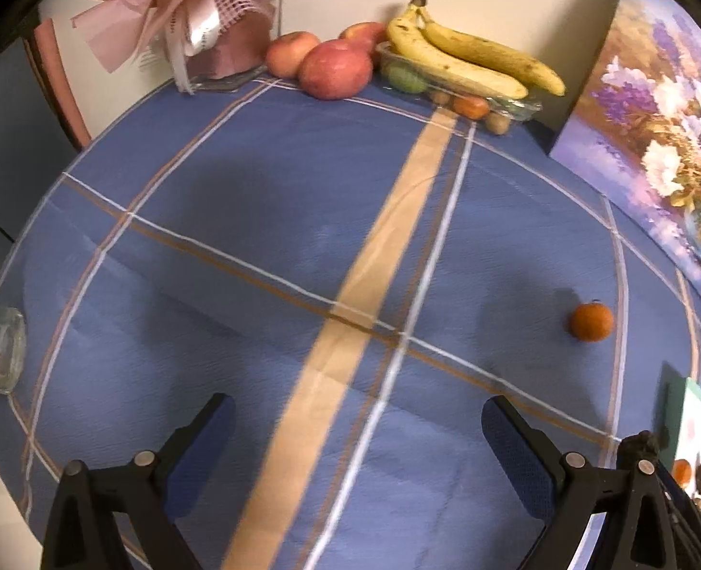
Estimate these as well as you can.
How far is pixel (319, 559) from where the picture was taken? No need to be exact.
10 cm

How far away from the viewer does the loose orange near (591, 321) sit? No need to be exact.
15 cm

Please compute the straight-line distance between the loose orange near (591, 321) and pixel (229, 290). No need to be exact.
24 cm

How far back from the lens is pixel (175, 437)? No need to be exact.
7 cm

